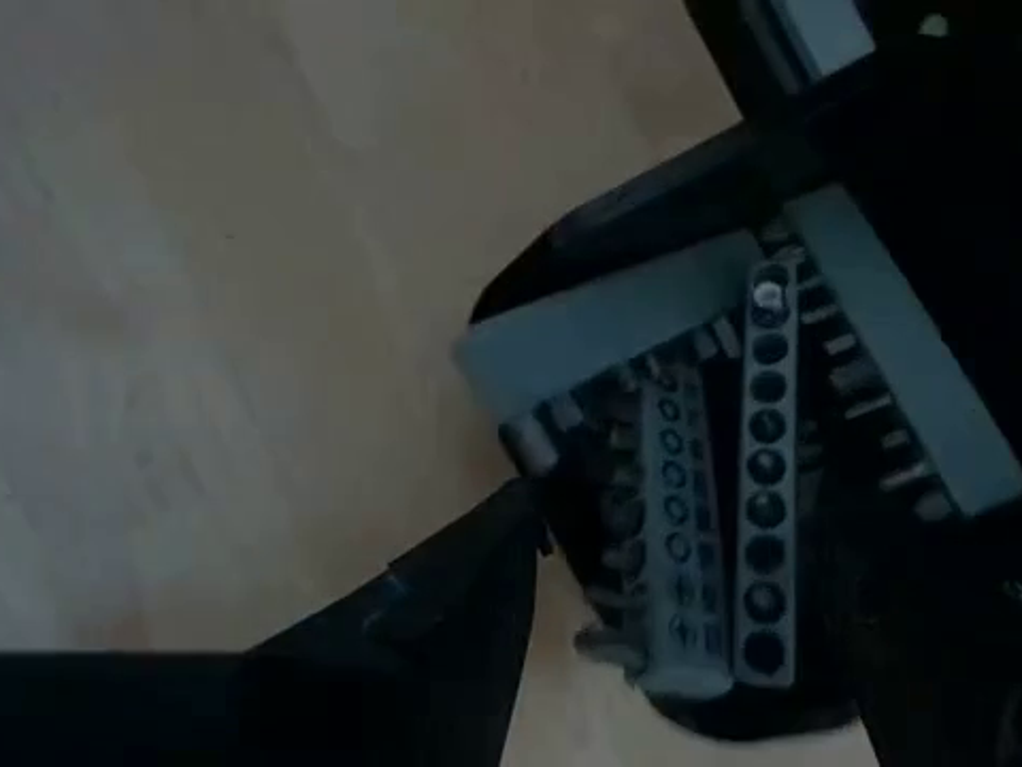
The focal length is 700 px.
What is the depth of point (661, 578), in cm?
11.5
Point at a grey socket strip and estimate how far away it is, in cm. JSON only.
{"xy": [763, 593], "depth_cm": 11.6}
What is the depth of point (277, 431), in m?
0.15
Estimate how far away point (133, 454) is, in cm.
14.0
